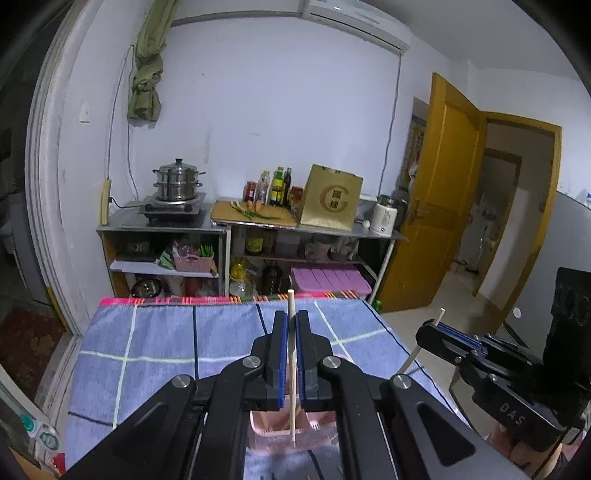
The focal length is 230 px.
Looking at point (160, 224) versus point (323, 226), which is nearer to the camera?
point (160, 224)

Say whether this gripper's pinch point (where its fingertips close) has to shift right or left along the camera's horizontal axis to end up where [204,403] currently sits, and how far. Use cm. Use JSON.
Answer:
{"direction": "left", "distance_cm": 2.9}

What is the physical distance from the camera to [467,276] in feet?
9.617

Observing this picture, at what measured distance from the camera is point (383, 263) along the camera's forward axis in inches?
57.32

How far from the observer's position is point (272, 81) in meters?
1.144

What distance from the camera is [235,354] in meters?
0.431

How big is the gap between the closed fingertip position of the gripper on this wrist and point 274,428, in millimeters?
297

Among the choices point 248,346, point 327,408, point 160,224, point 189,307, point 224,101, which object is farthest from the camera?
point 224,101

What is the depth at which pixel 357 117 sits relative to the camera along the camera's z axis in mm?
1359

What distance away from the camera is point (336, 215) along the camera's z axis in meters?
1.201

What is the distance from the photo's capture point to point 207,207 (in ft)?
4.185

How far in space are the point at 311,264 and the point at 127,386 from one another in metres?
1.458

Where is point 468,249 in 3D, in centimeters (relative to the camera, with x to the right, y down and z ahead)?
(298.6, -16.0, 302.2)

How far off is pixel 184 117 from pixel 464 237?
3.953 meters

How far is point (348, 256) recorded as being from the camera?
5.532 feet

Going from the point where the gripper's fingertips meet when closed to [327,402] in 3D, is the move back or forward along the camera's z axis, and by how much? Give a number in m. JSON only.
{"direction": "back", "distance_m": 0.065}

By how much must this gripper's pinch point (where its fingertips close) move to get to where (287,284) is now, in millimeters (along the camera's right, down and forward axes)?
(-41, 150, 1500)

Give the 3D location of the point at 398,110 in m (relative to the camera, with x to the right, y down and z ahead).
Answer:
(0.830, -1.164, 1.359)

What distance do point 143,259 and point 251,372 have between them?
1.335 m

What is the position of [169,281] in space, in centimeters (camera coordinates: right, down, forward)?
(-83.1, 15.8, 136.2)

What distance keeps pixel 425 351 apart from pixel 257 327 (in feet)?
4.969

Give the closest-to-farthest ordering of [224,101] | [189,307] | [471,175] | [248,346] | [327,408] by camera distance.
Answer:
[327,408], [248,346], [189,307], [224,101], [471,175]

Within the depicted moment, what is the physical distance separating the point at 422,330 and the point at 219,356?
399 millimetres

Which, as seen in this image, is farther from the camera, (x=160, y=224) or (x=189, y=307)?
(x=160, y=224)

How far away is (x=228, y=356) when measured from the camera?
1.382ft

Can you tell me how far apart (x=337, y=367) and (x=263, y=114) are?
153.7 centimetres
